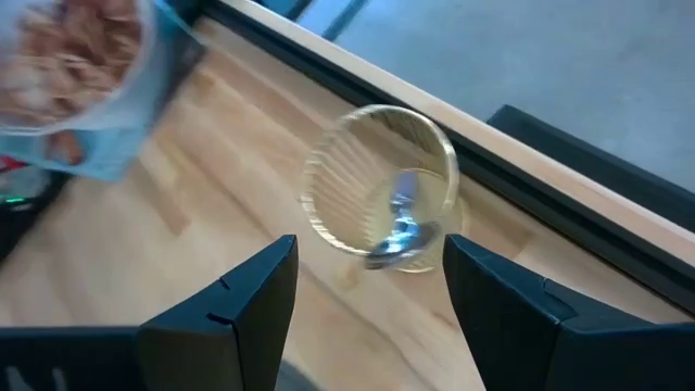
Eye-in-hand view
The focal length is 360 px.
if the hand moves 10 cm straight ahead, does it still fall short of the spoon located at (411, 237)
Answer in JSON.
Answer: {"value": false}
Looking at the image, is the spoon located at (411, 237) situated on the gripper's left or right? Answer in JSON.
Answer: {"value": "right"}
